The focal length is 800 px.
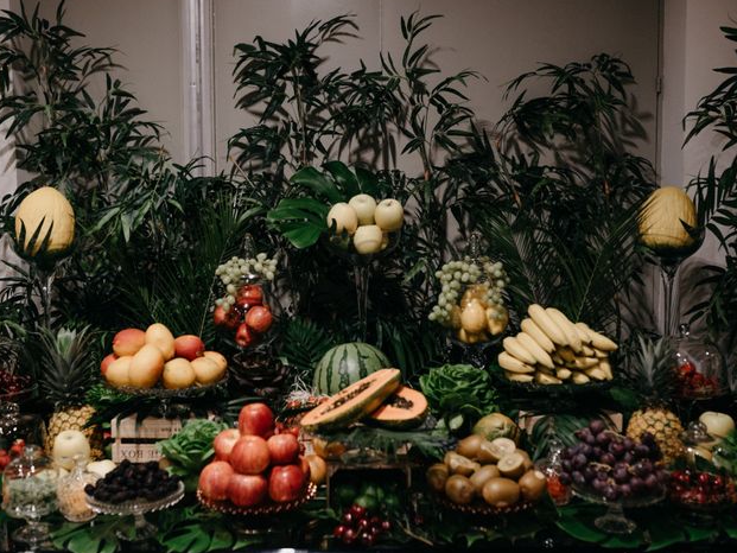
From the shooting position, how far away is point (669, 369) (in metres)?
2.92

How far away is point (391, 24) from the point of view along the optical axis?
4.01 m

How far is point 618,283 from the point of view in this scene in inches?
135

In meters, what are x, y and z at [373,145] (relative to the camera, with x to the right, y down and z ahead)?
(0.02, -0.67, 4.04)

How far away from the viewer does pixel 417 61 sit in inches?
156

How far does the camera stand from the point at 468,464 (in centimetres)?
232

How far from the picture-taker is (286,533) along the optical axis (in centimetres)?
227

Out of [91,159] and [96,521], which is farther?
[91,159]

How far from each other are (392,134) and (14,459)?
2382 mm

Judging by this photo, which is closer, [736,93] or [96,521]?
[96,521]

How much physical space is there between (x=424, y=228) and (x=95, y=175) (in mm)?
1661

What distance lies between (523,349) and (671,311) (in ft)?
3.44

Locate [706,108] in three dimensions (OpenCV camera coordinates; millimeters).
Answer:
(1511, -750, 3557)

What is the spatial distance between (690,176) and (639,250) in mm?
782

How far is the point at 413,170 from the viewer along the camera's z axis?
13.3 ft

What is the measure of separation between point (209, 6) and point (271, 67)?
20.2 inches

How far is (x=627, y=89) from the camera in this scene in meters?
4.10

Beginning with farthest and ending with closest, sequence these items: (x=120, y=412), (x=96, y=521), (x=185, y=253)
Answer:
(x=185, y=253), (x=120, y=412), (x=96, y=521)

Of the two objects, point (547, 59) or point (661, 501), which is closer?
point (661, 501)

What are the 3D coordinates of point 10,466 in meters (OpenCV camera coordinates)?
(-1.07, 0.57, 2.37)

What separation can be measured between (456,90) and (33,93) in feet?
6.56

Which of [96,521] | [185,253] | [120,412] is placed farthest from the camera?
[185,253]

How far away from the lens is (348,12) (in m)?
4.00
